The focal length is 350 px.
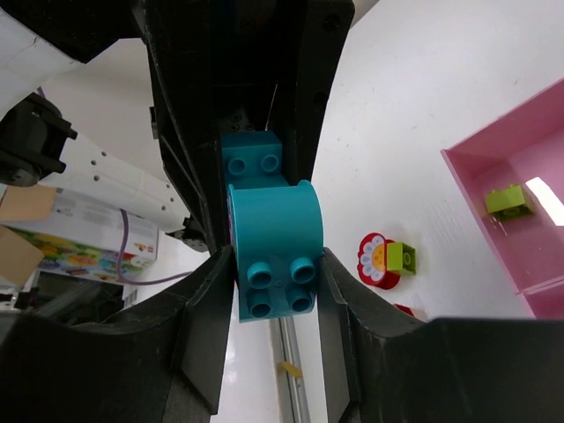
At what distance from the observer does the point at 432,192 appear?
41.2 cm

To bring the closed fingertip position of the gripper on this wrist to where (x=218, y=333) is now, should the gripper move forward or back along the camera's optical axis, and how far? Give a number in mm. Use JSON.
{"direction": "back", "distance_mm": 44}

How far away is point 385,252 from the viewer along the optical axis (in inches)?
15.60

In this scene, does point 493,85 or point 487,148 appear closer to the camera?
point 487,148

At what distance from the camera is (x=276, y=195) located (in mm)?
134

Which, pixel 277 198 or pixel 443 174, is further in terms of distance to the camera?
pixel 443 174

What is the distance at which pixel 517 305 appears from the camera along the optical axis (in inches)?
12.33

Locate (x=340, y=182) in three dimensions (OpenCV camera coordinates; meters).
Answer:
(0.077, -0.040, 0.527)

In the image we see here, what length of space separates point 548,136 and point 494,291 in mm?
161

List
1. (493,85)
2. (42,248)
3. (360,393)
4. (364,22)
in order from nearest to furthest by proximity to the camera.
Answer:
(360,393) < (493,85) < (364,22) < (42,248)

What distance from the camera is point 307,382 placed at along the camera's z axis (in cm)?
45.3

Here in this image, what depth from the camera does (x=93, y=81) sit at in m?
0.66

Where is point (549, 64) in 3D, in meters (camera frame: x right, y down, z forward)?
(0.275, -0.153, 0.362)

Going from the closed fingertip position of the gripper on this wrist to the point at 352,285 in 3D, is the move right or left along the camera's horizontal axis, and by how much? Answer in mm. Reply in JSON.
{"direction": "right", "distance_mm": 24}

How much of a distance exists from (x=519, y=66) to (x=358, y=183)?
0.23 metres

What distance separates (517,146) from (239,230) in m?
0.34

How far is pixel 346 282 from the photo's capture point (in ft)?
0.33

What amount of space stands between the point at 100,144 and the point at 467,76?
0.71 meters

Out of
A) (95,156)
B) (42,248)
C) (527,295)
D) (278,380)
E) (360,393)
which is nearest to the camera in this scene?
(360,393)

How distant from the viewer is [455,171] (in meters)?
0.32

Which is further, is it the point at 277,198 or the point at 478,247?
the point at 478,247

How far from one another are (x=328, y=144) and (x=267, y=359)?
0.35 m

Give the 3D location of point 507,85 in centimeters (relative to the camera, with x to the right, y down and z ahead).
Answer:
(24.6, -13.9, 38.7)

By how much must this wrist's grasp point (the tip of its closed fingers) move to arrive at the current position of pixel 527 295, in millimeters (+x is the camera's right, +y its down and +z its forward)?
(181, 45, 102)

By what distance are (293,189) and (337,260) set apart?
0.114 feet

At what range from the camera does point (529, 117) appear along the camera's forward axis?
31.2 centimetres

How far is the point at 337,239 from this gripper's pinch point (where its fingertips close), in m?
0.35
